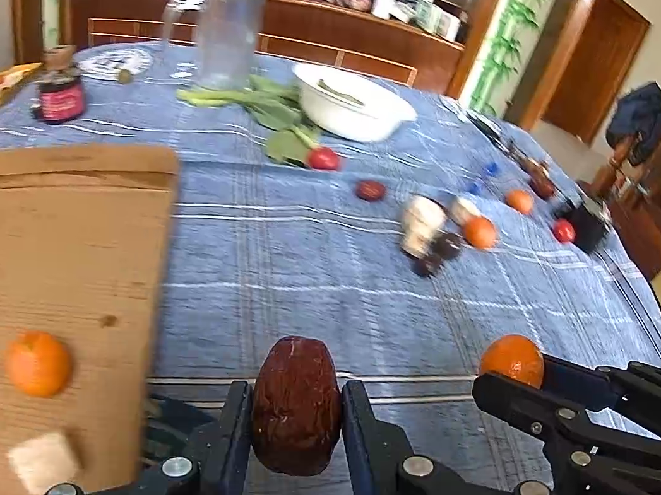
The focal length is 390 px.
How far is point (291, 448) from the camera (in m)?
0.100
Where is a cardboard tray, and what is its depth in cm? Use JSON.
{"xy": [47, 163], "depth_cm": 26.5}
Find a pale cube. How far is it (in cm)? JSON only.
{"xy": [44, 462], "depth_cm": 13.5}
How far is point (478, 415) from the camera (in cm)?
22.7
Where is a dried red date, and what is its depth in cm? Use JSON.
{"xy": [297, 415], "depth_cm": 10.1}
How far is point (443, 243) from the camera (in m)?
0.315
